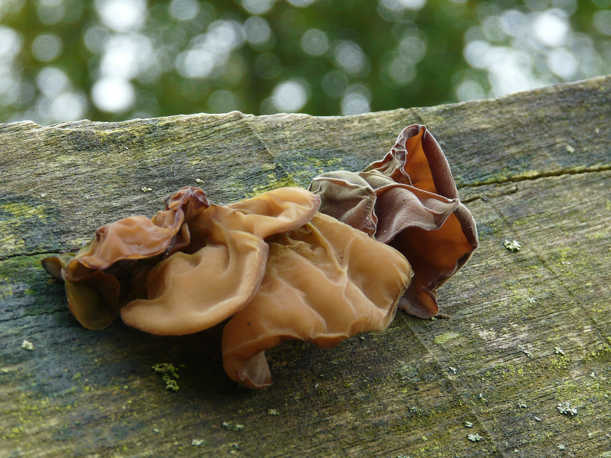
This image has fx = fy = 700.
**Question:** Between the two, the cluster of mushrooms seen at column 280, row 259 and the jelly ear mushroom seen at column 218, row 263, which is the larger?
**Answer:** the cluster of mushrooms

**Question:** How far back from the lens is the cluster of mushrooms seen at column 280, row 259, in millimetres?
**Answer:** around 157 mm

